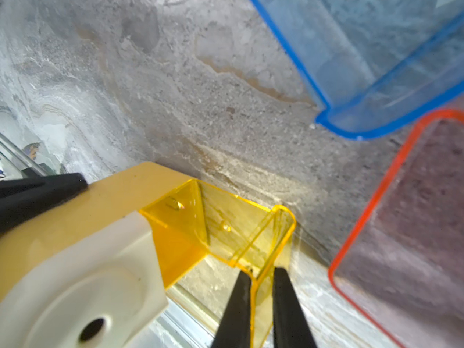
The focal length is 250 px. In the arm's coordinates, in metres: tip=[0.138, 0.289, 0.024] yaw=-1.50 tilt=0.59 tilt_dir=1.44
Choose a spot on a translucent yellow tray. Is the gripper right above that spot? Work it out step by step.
Translucent yellow tray: pixel (203, 221)
Spot straight below the gripper: (290, 252)
Offset right in the image ≈ -0.054 m
Offset up in the image ≈ -0.005 m (as if seen from straight overhead; perspective puts the point's pixel above the landing spot)
Image right, in the arm's axes = (cos(yaw), sin(yaw)) = (cos(-1.50), sin(-1.50)) = (0.071, -0.997)
Image up, in the arm's axes = (-sin(yaw), cos(yaw)) = (0.997, 0.071)
Move = offset right * image right + offset up * image up = -0.054 * (0.071, -0.997) + (-0.005) * (0.997, 0.071) = (-0.009, 0.053) m
Goal = tip + move = (0.138, 0.289) + (-0.009, 0.053) = (0.129, 0.342) m
Length of the move = sqrt((-0.009)^2 + 0.053^2) = 0.054 m
Lined up (within 0.02 m)? 0.054 >= 0.02, so no
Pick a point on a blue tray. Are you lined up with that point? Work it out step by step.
Blue tray: pixel (397, 13)
Spot straight below the gripper: (290, 252)
Offset right in the image ≈ 0.028 m
Offset up in the image ≈ 0.088 m
Image right, in the arm's axes = (cos(yaw), sin(yaw)) = (cos(-1.50), sin(-1.50)) = (0.071, -0.997)
Image up, in the arm's axes = (-sin(yaw), cos(yaw)) = (0.997, 0.071)
Move = offset right * image right + offset up * image up = 0.028 * (0.071, -0.997) + 0.088 * (0.997, 0.071) = (0.090, -0.022) m
Goal = tip + move = (0.138, 0.289) + (0.090, -0.022) = (0.228, 0.267) m
Length of the move = sqrt(0.090^2 + (-0.022)^2) = 0.093 m
Lined up (within 0.02 m)? 0.093 >= 0.02, so no
